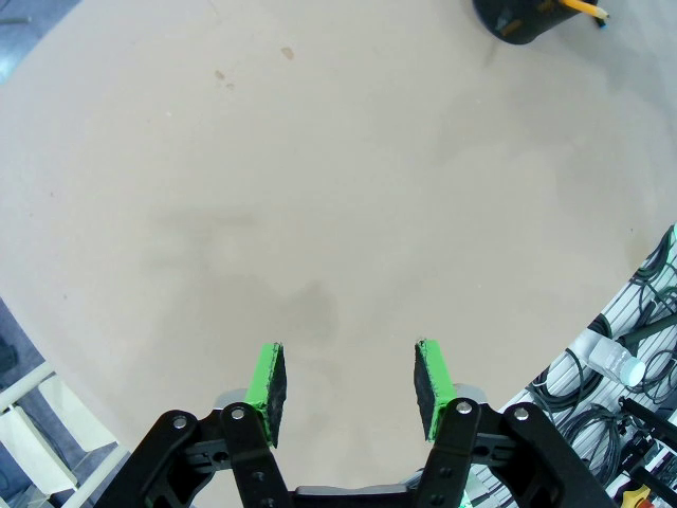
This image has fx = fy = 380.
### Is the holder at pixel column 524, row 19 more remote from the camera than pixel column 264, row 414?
Yes

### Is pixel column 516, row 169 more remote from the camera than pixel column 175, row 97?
Yes

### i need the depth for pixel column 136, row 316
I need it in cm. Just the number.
31.0

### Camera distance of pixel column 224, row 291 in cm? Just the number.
31.6

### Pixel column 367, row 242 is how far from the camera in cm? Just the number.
32.3

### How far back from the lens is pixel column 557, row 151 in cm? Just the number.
32.9

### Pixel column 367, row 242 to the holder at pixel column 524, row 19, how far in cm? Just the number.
24.4

